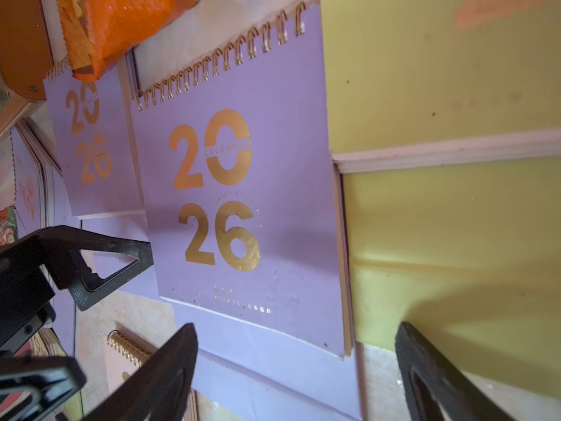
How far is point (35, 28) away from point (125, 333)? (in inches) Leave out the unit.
12.7
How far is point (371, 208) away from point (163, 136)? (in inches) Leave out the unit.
5.3
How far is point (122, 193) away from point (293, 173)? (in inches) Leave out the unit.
6.8
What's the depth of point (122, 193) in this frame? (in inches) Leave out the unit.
8.2
